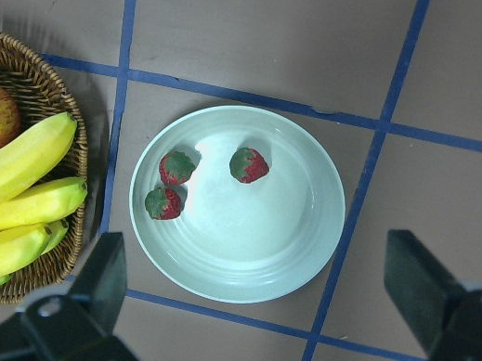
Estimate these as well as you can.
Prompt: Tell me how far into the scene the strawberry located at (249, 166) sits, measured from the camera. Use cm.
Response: 37.5 centimeters

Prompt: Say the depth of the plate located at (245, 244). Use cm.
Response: 42.6 centimeters

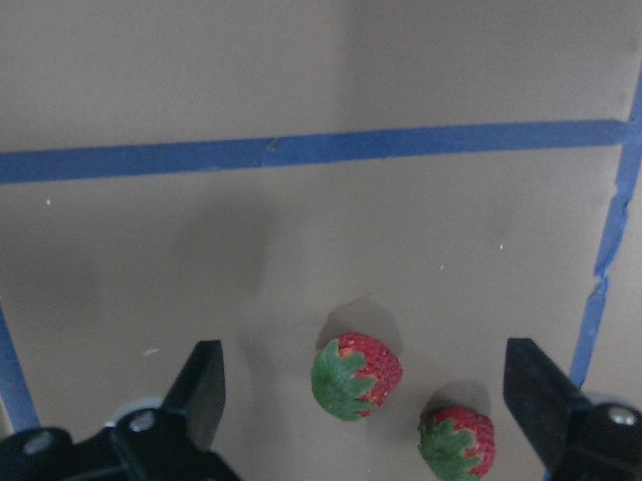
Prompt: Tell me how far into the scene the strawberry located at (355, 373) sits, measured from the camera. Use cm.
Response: 16.5 centimeters

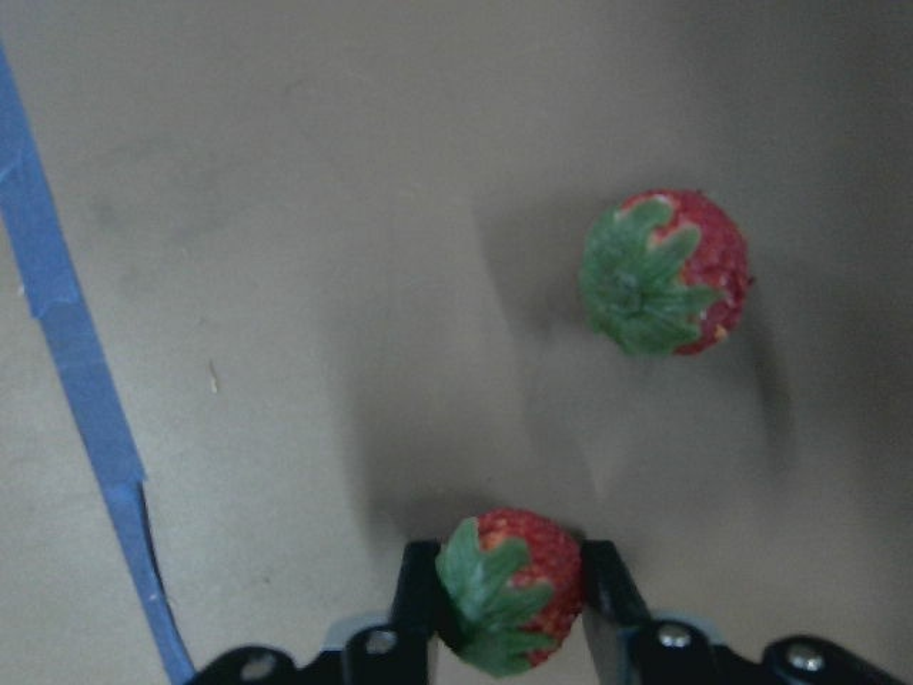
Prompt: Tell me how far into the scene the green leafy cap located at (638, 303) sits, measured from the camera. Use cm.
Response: 11.8 centimeters

